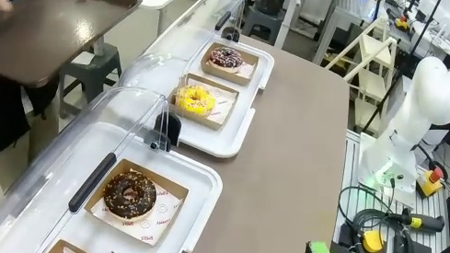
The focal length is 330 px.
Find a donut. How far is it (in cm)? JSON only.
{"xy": [129, 193], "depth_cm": 57.9}
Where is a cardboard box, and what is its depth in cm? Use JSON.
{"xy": [244, 75], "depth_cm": 87.5}
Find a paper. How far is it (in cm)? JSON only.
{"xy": [147, 229], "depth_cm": 56.9}
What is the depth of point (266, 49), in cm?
101.2
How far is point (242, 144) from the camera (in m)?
0.732
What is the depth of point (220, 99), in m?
0.807
